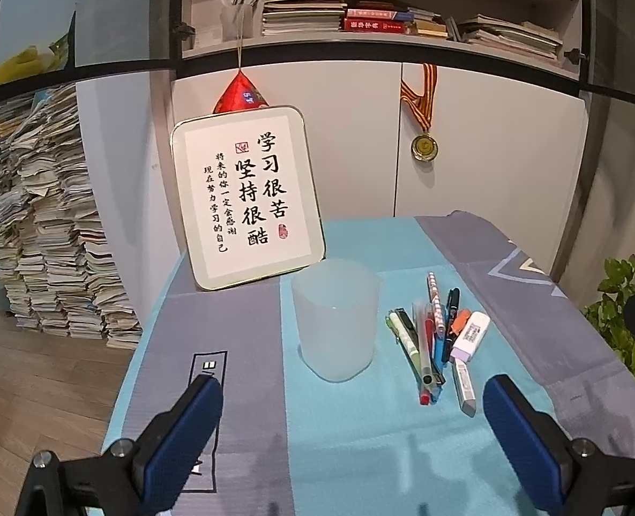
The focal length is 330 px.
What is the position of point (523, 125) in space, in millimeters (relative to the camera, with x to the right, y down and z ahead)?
(489, -340, 645)

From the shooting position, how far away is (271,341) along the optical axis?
351mm

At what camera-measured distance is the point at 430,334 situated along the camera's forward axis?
0.330 m

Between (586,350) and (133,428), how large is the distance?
0.507m

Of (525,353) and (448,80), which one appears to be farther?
(448,80)

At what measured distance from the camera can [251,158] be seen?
0.438m

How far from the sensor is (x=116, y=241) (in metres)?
0.773

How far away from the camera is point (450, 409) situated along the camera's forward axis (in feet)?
0.840

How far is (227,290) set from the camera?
43.5cm

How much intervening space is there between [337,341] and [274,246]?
21.8cm

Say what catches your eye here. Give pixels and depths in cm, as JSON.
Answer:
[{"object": "white correction tape", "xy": [471, 335], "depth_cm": 31.4}, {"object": "grey marker", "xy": [463, 389], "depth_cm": 25.8}, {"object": "framed calligraphy sign", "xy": [249, 204], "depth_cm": 44.2}, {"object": "frosted translucent cup", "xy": [337, 319], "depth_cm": 25.6}]

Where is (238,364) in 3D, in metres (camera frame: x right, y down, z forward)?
(-0.085, 0.108, 0.323)

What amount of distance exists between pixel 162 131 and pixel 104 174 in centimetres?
19.1

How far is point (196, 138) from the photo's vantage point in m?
0.414

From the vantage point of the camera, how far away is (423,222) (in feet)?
1.949

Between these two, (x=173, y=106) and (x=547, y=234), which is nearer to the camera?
(x=173, y=106)

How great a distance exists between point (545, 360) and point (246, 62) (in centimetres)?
77.1
